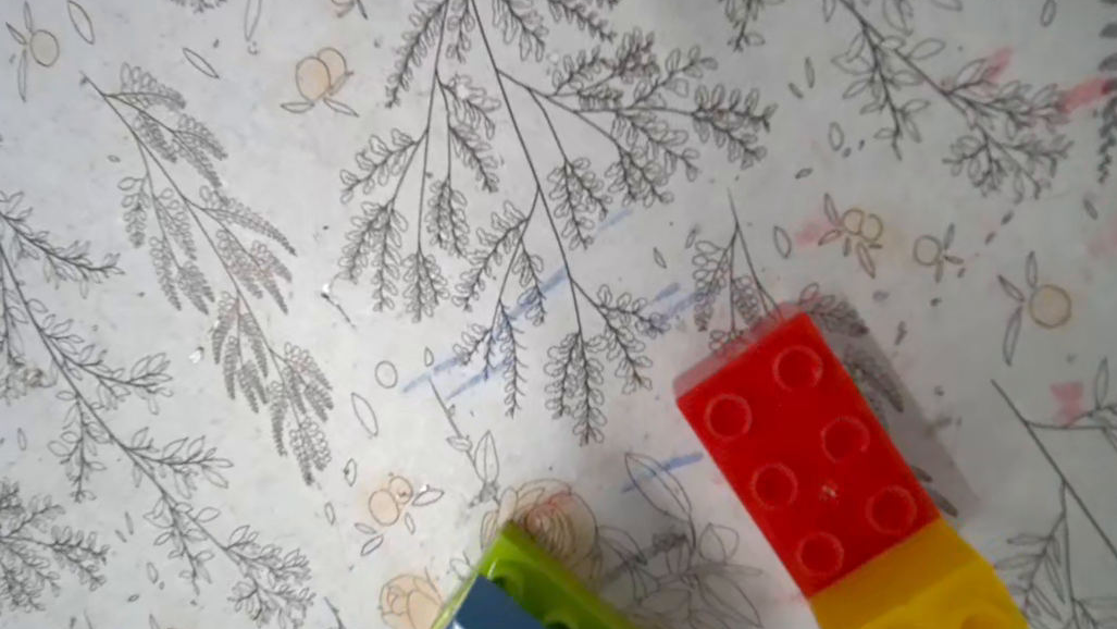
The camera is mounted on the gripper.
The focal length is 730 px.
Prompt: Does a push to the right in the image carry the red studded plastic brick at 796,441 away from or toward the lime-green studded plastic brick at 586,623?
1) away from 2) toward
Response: 1) away from

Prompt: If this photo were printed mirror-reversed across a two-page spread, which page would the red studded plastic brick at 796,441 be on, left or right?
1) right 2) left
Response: 2) left

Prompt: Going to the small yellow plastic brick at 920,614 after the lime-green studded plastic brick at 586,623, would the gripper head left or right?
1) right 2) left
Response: 1) right

